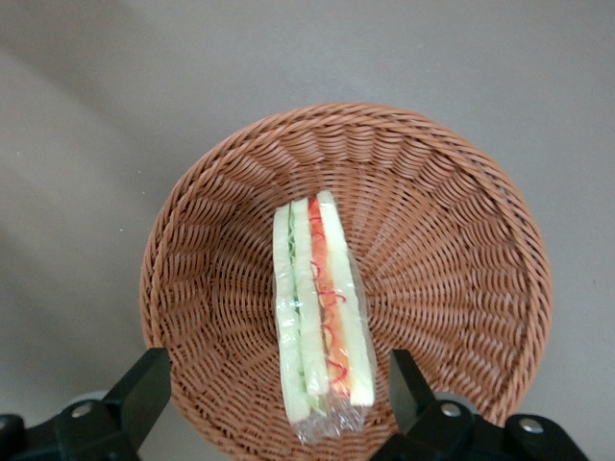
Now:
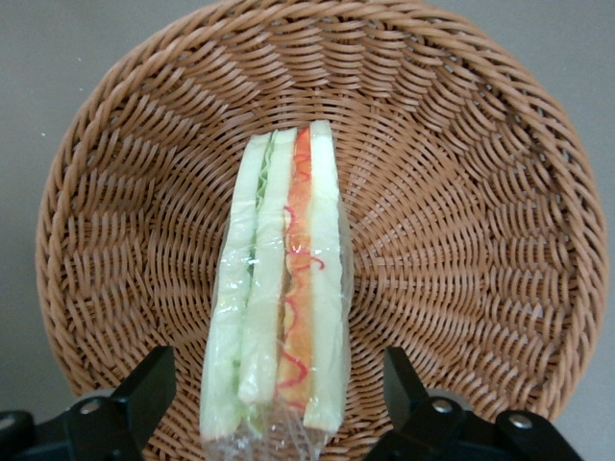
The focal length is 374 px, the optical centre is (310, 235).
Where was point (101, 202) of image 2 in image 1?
[177, 275]
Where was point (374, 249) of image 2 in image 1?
[379, 273]
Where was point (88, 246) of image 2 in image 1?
[174, 308]
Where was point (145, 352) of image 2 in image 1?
[224, 378]
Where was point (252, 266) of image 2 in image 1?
[298, 308]
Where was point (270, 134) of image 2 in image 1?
[289, 206]
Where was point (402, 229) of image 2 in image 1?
[397, 255]
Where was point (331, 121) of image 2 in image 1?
[331, 187]
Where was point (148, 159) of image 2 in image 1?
[204, 237]
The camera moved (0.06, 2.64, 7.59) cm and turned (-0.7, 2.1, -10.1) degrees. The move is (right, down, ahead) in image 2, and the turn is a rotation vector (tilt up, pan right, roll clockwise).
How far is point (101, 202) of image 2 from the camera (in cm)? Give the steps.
Match in image 1: (177, 275)
Lens distortion: small
With the camera's turn undone = (177, 275) rotated by (0.7, -2.1, 10.1) degrees = (157, 245)
Disparity in x = 157 - 101 = 56 px
Pixels from centre = 157 - 310 = -153 px
Depth = (focal length * move right - pixels from centre * move ahead) / disparity = (374 * 0.06 - (-153) * 7.59) / 56 = (22.44 - (-1161.27)) / 56 = 1183.71 / 56 = 21.1 cm
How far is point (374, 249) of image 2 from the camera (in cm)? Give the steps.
Match in image 1: (379, 273)
Lens distortion: small
With the camera's turn undone = (379, 273) rotated by (0.7, -2.1, 10.1) degrees = (358, 278)
Disparity in y = 278 - 249 = 29 px
Pixels from centre = 278 - 235 = 43 px
Depth = (focal length * move down - pixels from centre * move ahead) / disparity = (374 * 2.64 - 43 * 7.59) / 29 = (987.36 - 326.37) / 29 = 660.99 / 29 = 22.8 cm
